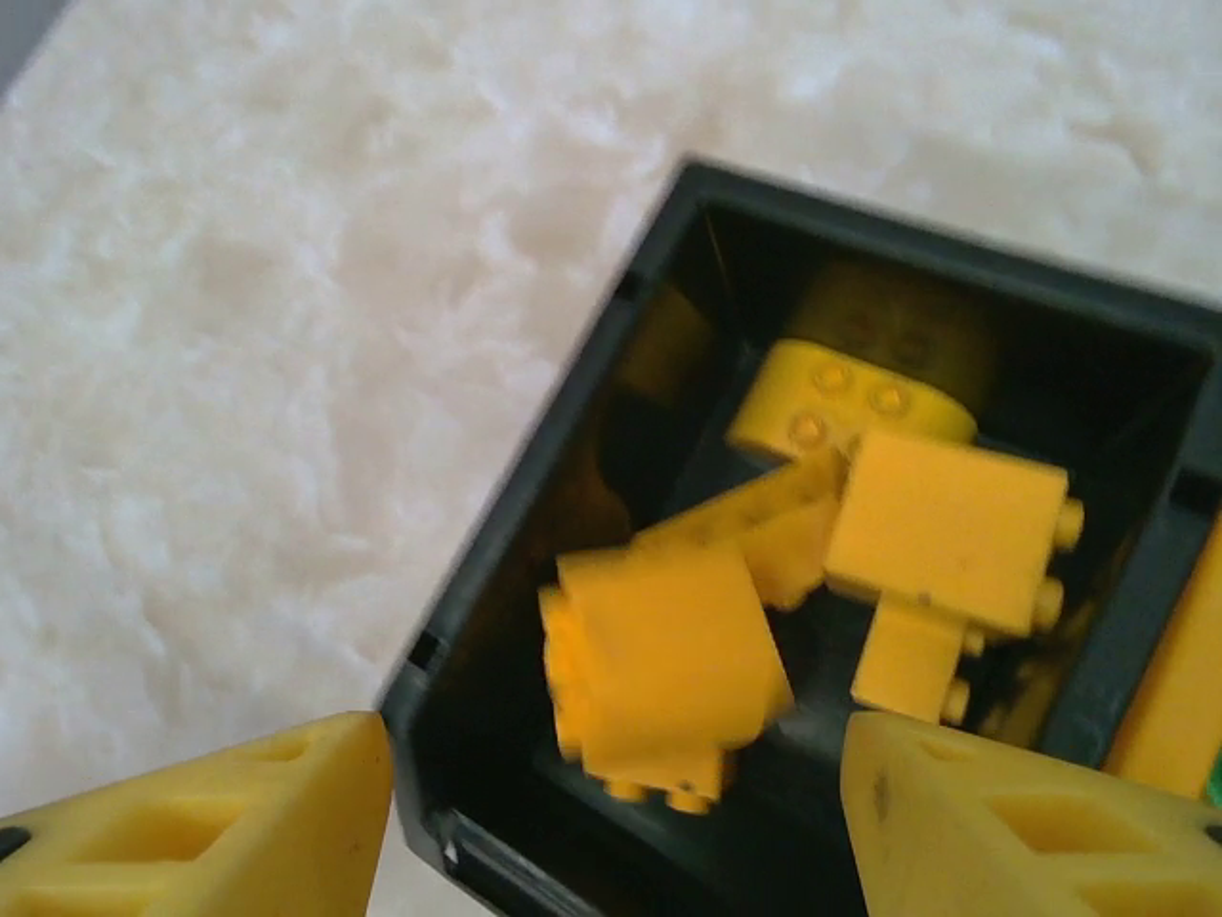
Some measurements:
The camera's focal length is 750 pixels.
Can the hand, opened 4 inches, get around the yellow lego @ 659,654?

Yes.

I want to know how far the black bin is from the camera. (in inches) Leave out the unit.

6.1

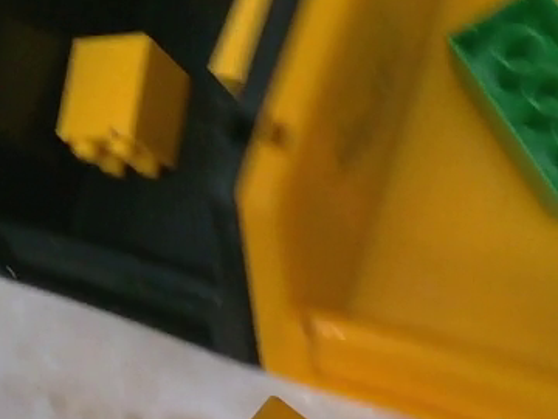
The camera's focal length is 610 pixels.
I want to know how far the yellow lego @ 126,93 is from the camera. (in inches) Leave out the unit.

8.4

